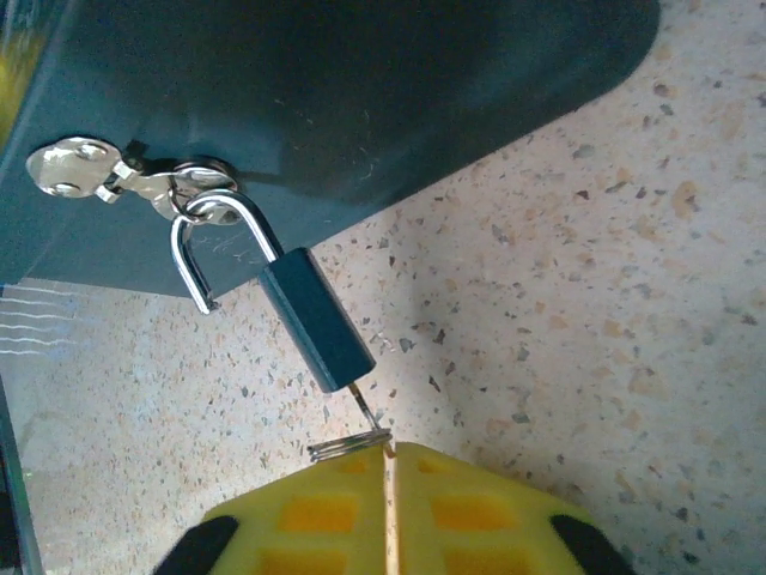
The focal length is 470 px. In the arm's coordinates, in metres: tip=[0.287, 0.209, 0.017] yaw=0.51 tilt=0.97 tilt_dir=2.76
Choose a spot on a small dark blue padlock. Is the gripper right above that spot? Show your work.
Small dark blue padlock: at (316, 316)
Going straight down, the gripper lands at: (425, 461)
Offset right in the picture ≈ -0.001 m
Offset up in the picture ≈ 0.028 m
Picture right, in the arm's axes = (cos(yaw), sin(yaw)) = (cos(0.51), sin(0.51)) = (0.873, 0.488)
Picture up, in the arm's axes = (-sin(yaw), cos(yaw)) = (-0.488, 0.873)
Move = offset right × picture right + offset up × picture up = -0.001 × (0.873, 0.488) + 0.028 × (-0.488, 0.873) = (-0.015, 0.024) m
Goal = tip + move = (0.287, 0.209) + (-0.015, 0.024) = (0.272, 0.233) m
Distance to move = √((-0.015)² + 0.024²) = 0.028 m
Lined up (within 0.02 m)? 0.028 ≥ 0.02, so no
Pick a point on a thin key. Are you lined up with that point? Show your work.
Thin key: at (368, 413)
Going straight down, the gripper lands at: (425, 461)
Offset right in the picture ≈ -0.012 m
Offset up in the picture ≈ 0.010 m
Picture right, in the arm's axes = (cos(yaw), sin(yaw)) = (cos(0.51), sin(0.51)) = (0.873, 0.488)
Picture up, in the arm's axes = (-sin(yaw), cos(yaw)) = (-0.488, 0.873)
Move = offset right × picture right + offset up × picture up = -0.012 × (0.873, 0.488) + 0.010 × (-0.488, 0.873) = (-0.015, 0.003) m
Goal = tip + move = (0.287, 0.209) + (-0.015, 0.003) = (0.272, 0.212) m
Distance to move = √((-0.015)² + 0.003²) = 0.015 m
Lined up (within 0.02 m)? 0.015 < 0.02, so yes
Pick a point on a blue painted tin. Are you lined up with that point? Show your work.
Blue painted tin: at (360, 96)
Going straight down, the gripper lands at: (425, 461)
Offset right in the picture ≈ 0.015 m (measured in the arm's xy plane; from this camera angle, the point appears left of the landing spot)
Offset up in the picture ≈ 0.064 m
Picture right, in the arm's axes = (cos(yaw), sin(yaw)) = (cos(0.51), sin(0.51)) = (0.873, 0.488)
Picture up, in the arm's axes = (-sin(yaw), cos(yaw)) = (-0.488, 0.873)
Move = offset right × picture right + offset up × picture up = 0.015 × (0.873, 0.488) + 0.064 × (-0.488, 0.873) = (-0.018, 0.063) m
Goal = tip + move = (0.287, 0.209) + (-0.018, 0.063) = (0.269, 0.272) m
Distance to move = √((-0.018)² + 0.063²) = 0.066 m
Lined up (within 0.02 m)? 0.066 ≥ 0.02, so no
